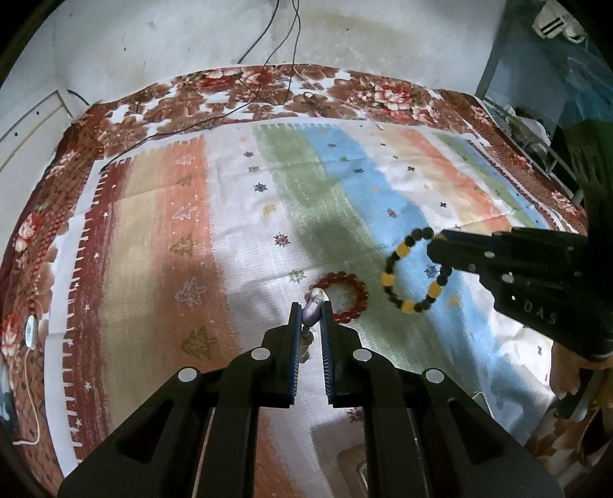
which one is more distant the point at <318, 162> or the point at <444, 362>
The point at <318, 162>

Which one is less deep in the scene, the point at <363, 175> or the point at <245, 223>?
The point at <245, 223>

From this vantage point, how far off is the point at <349, 174>? Roughly is fine.
~43 cm

Compute the norm of the vector from the point at <349, 174> to the point at <363, 175>. Roughly is fine.
~3 cm

Tell me how far into the scene the point at <247, 279> sits, measured from the camera. Roughly is fine.
~27 cm

